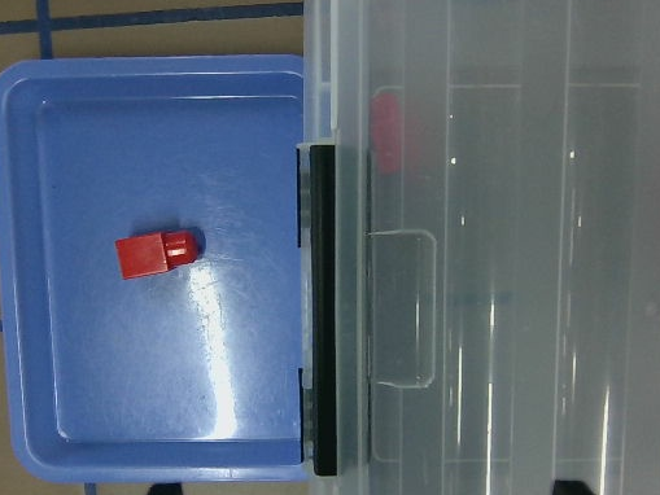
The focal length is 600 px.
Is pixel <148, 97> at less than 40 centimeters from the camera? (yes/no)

No.

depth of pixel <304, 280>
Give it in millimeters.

330 millimeters.

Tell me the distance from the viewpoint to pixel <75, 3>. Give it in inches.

19.0 inches.

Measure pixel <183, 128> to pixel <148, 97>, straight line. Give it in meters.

0.036 meters.

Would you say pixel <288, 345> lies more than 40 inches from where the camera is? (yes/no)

No.

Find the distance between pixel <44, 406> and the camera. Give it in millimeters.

493 millimeters.

